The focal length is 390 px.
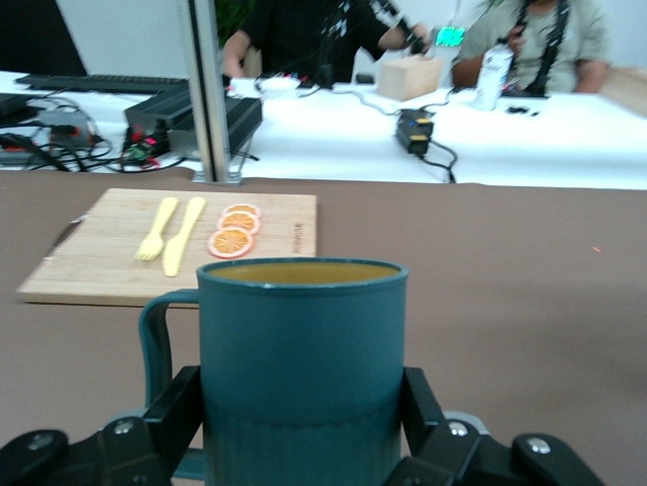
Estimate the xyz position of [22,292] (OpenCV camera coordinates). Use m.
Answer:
(-0.335, 0.049, 0.429)

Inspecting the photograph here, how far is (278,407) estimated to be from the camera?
11.7 centimetres

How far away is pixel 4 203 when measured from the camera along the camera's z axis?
1.976ft

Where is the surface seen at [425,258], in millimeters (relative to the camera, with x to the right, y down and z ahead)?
(134, 15, 534)

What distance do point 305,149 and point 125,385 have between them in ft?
1.928

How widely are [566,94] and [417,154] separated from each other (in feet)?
2.689

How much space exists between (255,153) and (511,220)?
19.39 inches

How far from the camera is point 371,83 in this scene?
128.7 centimetres

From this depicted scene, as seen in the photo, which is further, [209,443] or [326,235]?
[326,235]

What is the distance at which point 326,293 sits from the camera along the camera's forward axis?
0.375ft

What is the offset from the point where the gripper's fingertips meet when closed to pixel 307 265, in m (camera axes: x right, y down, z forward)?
(0.002, -0.054, 0.013)

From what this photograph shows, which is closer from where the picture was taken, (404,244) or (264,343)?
(264,343)

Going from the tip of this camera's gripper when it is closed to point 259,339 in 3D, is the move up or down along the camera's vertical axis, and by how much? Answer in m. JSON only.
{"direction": "up", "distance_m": 0.035}

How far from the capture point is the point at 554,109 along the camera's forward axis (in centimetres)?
114.1

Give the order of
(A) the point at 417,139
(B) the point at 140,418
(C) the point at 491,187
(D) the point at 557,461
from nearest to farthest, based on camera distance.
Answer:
(D) the point at 557,461, (B) the point at 140,418, (C) the point at 491,187, (A) the point at 417,139

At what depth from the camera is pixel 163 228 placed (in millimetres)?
526

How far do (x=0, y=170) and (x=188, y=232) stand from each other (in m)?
0.434

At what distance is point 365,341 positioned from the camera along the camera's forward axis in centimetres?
12.1

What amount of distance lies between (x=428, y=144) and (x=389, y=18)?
112.6 centimetres

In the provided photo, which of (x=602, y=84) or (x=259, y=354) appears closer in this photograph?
(x=259, y=354)

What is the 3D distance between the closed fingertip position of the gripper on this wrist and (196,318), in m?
0.299

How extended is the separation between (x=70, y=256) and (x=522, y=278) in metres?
0.575

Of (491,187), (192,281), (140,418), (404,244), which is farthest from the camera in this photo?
(491,187)

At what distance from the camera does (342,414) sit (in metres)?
0.119

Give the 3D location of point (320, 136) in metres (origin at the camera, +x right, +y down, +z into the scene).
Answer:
(-0.013, -0.251, 0.887)

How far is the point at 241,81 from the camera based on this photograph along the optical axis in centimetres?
121.8

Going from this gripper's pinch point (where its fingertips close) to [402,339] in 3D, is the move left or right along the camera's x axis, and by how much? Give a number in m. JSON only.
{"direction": "right", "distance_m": 0.037}
